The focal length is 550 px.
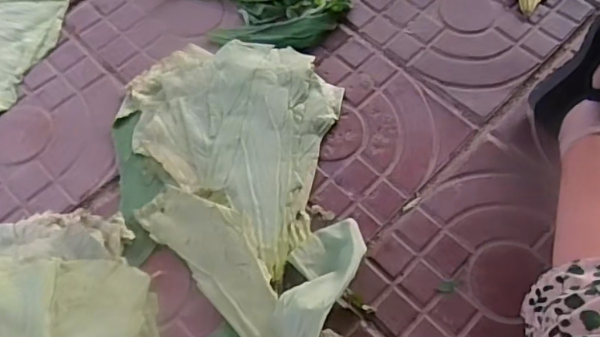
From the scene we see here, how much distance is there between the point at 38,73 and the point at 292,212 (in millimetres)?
443

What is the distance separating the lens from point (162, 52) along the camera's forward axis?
0.852 m

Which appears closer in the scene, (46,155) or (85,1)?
(46,155)

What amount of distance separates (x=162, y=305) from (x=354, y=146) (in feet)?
1.029

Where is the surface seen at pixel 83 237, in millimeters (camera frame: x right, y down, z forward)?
(-249, 81, 684)

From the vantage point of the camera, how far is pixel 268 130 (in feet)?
2.473

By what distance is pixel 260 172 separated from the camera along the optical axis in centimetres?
72.8

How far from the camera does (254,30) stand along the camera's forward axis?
2.778 ft

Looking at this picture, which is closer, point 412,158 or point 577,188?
point 577,188

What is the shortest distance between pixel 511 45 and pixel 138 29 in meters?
0.574

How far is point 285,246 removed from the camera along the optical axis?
680 millimetres

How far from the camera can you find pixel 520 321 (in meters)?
0.605

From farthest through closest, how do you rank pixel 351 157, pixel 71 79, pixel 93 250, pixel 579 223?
pixel 71 79 → pixel 351 157 → pixel 93 250 → pixel 579 223

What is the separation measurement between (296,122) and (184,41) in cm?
23.4

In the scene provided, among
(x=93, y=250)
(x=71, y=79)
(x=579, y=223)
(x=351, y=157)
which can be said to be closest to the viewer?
(x=579, y=223)

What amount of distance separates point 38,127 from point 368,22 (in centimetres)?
49.5

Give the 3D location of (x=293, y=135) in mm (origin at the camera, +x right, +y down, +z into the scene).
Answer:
(-6, -45, 747)

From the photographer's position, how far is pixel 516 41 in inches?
31.66

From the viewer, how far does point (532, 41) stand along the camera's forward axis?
80.0cm

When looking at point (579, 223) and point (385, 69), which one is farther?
point (385, 69)

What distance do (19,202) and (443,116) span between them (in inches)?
22.57

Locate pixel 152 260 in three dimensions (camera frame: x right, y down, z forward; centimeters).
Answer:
(-17.7, 11.3, 70.4)

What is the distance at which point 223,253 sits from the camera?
684 millimetres
